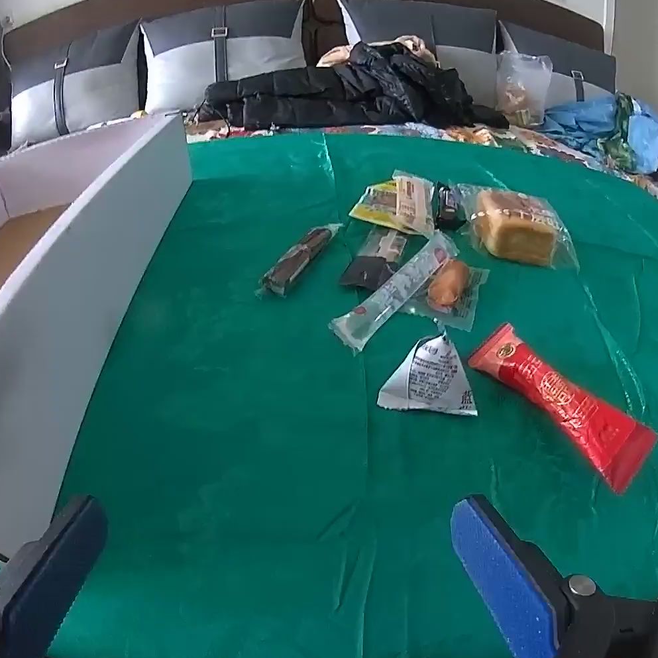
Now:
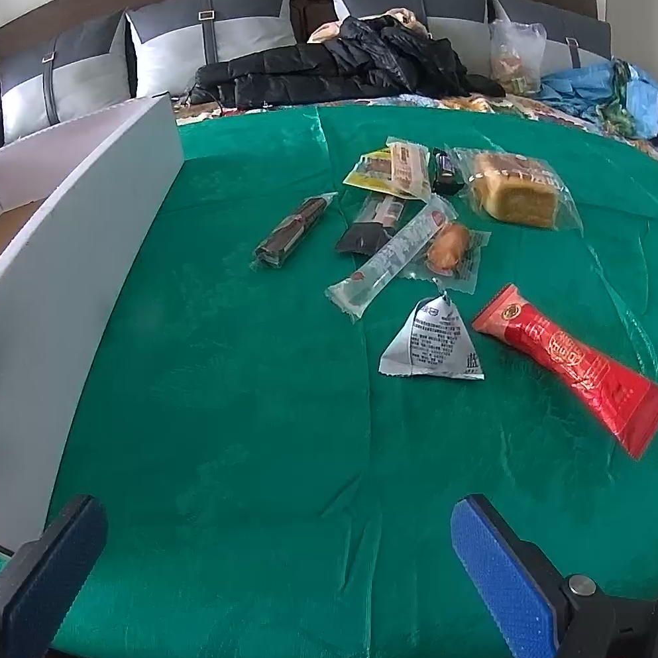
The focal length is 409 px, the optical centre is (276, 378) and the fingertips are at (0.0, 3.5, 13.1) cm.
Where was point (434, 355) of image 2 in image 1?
[431, 391]
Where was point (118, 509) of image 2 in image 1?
[120, 525]
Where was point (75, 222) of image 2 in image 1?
[90, 243]
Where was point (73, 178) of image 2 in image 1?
[87, 196]
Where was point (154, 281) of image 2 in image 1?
[160, 302]
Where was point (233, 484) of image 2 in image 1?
[234, 504]
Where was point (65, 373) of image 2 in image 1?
[71, 390]
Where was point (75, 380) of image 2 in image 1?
[79, 397]
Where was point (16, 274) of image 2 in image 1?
[32, 288]
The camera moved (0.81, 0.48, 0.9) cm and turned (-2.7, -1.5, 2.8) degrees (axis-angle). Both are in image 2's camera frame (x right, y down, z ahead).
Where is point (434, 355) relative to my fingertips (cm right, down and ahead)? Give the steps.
In image 1: (431, 391)
Lens distortion: small
Corrected for the turn = (431, 391) rotated by (2.7, 1.5, -2.8) degrees = (443, 364)
Parallax in x = 443 - 434 = 9 px, too small to triangulate
Estimated depth ≈ 21.0 cm
Right of the camera ≈ 8.6 cm
Down from the camera ≈ -1.3 cm
From the fingertips = (right, down, depth) - fingertips = (8.6, -1.3, 21.0) - (0.0, 3.5, 13.1) = (8.6, -4.8, 7.9) cm
If I closed now, would that point be between the fingertips? no
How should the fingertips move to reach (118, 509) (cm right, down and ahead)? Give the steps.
In image 1: (120, 525)
Lens distortion: large, but it mostly cancels out here
Corrected for the turn = (120, 525) rotated by (2.7, 1.5, -2.8) degrees = (141, 509)
Parallax in x = 141 - 118 = 23 px
Pixels from centre = 141 - 276 = -135 px
Depth = (focal length * move right - pixels from centre * move ahead) / parallax = (409 * 0.81 - (-135) * 0.9) / 23 = (331.29 - (-121.5)) / 23 = 452.79 / 23 = 19.7 cm
Right of the camera ≈ -8.4 cm
Down from the camera ≈ 6.9 cm
From the fingertips = (right, down, depth) - fingertips = (-8.4, 6.9, 19.7) - (0.0, 3.5, 13.1) = (-8.4, 3.4, 6.6) cm
If I closed now, would that point be between the fingertips? no
